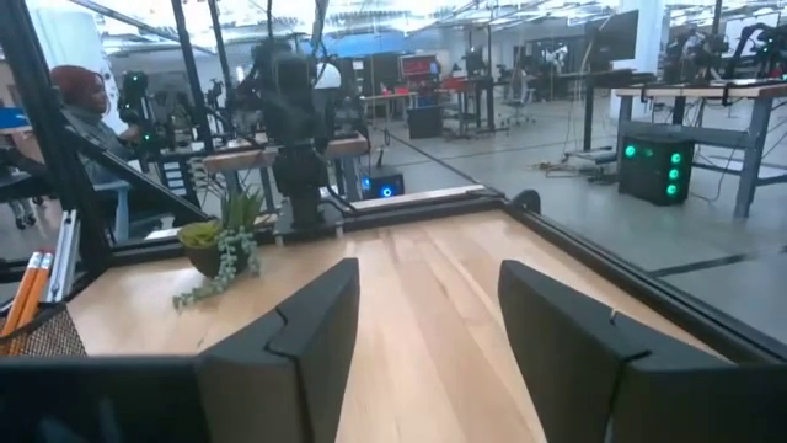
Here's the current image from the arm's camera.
how far ahead of the gripper tips is the orange pencil at pixel column 25, row 293 along its axis
Answer: 20.1 centimetres
In the gripper's frame of reference, is the orange pencil at pixel column 25, row 293 up or down from the jaws' axis, and how much?
Answer: down 12.4 centimetres
does the tool need to go right to center on the orange pencil at pixel column 25, row 293
True or false?
Answer: false
